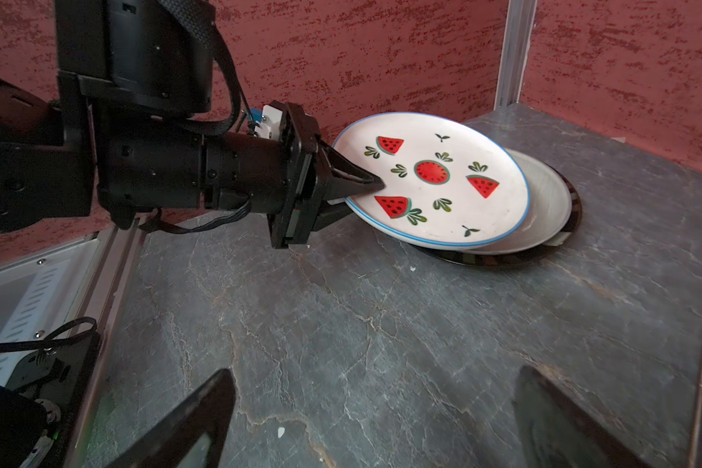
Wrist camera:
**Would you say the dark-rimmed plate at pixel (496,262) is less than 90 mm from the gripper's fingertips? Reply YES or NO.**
NO

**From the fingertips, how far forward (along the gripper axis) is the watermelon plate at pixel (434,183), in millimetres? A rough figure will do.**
roughly 225 mm

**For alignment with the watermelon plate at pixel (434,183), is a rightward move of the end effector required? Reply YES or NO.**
YES

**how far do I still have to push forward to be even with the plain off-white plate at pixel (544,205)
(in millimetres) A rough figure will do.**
roughly 231 mm

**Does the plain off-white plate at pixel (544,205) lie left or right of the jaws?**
right

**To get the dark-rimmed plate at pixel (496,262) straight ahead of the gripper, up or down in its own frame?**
down

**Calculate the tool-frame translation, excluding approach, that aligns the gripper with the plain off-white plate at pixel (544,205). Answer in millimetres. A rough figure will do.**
right: 200 mm, down: 40 mm

